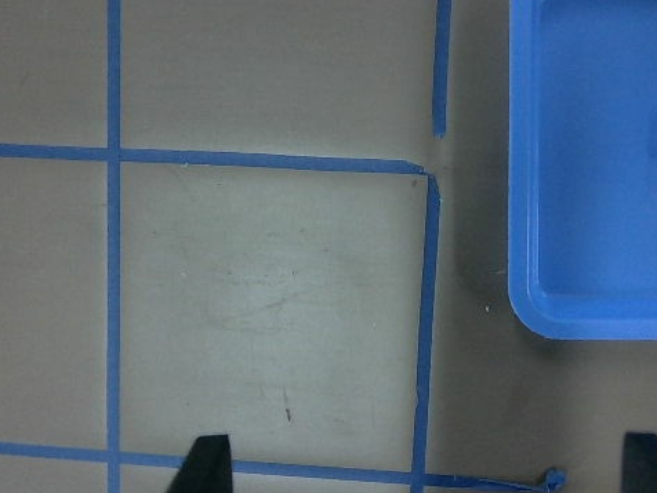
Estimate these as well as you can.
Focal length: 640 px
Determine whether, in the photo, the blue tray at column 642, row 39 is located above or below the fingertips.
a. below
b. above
b
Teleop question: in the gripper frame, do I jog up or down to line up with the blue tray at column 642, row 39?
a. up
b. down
a
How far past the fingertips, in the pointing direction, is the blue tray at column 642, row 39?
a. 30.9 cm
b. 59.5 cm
a
